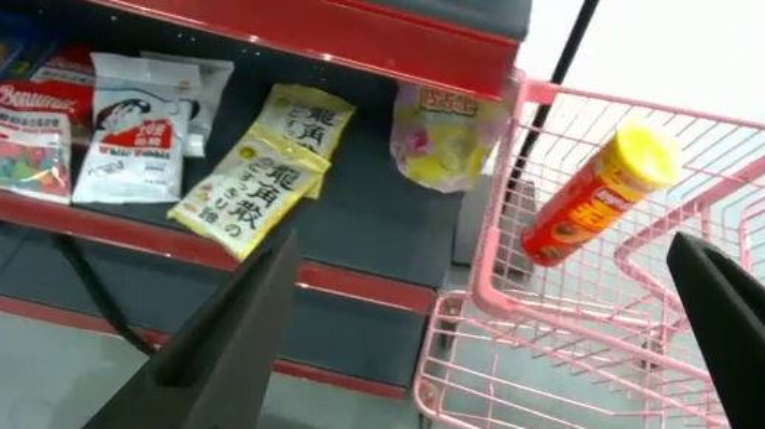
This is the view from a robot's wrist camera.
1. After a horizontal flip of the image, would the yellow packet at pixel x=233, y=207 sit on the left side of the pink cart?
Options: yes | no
no
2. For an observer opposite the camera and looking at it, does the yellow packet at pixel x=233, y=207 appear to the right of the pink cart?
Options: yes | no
yes
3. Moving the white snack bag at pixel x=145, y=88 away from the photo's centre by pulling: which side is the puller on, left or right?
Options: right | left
left
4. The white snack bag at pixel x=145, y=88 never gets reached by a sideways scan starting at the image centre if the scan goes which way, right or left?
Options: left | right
right
